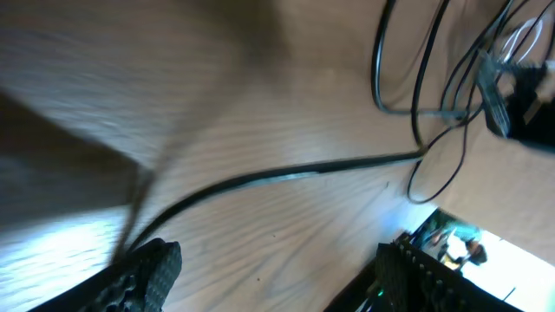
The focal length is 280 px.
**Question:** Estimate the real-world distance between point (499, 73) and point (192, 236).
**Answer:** 28.3 centimetres

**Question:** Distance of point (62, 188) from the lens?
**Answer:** 8.2 centimetres

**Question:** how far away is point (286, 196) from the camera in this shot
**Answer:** 17.5 centimetres

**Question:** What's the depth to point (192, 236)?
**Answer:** 13.0 centimetres

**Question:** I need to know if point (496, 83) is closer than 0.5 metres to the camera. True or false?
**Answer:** true

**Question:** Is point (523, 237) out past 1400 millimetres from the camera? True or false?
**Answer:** false

